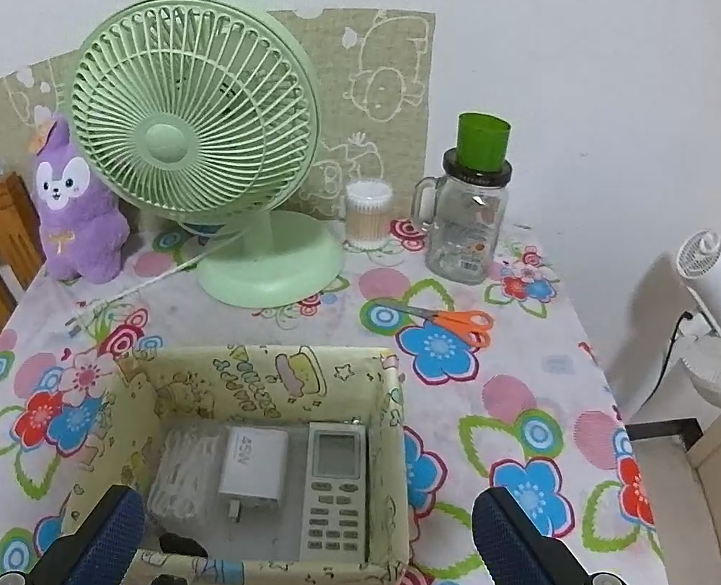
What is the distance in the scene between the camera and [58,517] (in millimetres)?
270

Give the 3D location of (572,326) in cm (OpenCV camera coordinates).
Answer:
(24.1, 3.0, 46.1)

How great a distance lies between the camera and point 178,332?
435 mm

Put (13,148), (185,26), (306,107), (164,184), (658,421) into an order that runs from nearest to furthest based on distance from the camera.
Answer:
1. (185,26)
2. (306,107)
3. (164,184)
4. (13,148)
5. (658,421)

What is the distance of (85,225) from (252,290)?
8.97 inches

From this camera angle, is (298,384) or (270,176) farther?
(270,176)

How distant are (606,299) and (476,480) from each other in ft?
1.85

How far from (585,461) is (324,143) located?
0.46 m

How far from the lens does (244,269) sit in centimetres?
47.9

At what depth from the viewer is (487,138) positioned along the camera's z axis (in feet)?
1.30

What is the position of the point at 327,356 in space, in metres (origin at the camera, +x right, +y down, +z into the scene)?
(-0.022, 0.043, 0.295)

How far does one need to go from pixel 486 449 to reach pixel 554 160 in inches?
16.45

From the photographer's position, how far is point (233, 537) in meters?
0.27

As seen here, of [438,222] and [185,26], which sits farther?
[438,222]

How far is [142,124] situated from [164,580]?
0.999ft

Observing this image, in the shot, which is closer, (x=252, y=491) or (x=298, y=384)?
(x=252, y=491)

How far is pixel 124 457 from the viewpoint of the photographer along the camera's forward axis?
0.26 meters

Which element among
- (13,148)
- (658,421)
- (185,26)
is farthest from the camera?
(658,421)

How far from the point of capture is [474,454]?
1.116 feet

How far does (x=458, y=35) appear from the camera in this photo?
1.479 ft

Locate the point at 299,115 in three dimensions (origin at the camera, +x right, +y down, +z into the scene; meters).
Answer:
(-0.041, -0.130, 0.305)

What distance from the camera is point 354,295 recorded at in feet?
1.58

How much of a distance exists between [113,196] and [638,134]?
0.71m
